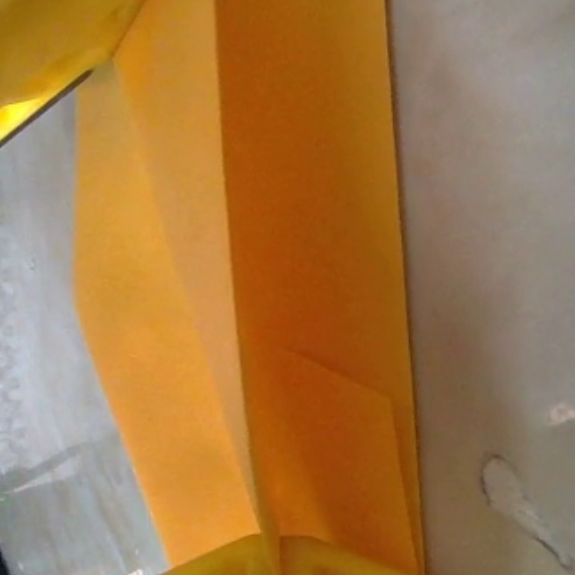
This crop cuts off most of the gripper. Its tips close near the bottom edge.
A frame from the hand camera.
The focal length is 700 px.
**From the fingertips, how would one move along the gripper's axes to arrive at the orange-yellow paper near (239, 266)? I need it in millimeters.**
6 left, then 37 up, then 18 forward

